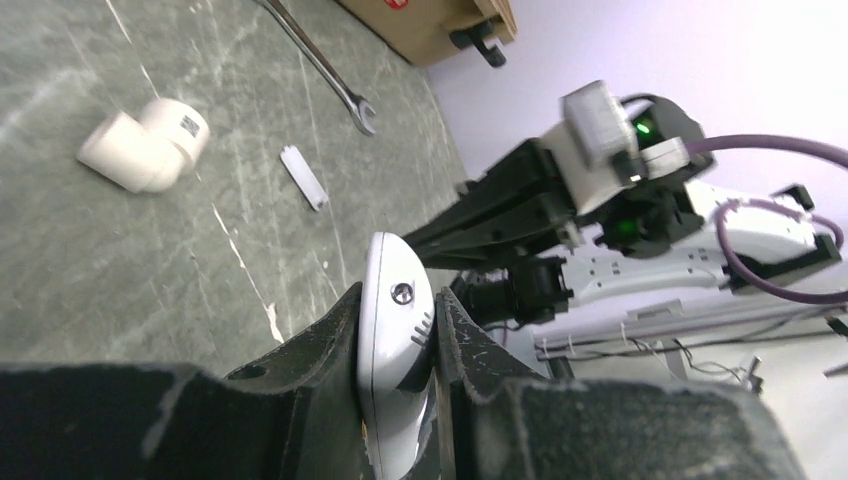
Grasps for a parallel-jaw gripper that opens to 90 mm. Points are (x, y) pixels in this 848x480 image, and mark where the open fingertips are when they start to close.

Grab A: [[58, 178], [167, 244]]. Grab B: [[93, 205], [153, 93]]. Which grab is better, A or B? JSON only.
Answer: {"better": "B", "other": "misses"}

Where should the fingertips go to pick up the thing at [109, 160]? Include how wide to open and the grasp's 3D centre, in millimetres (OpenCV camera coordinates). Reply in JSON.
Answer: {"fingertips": [[96, 102], [181, 199]], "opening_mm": 67, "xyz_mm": [-166, -52, 252]}

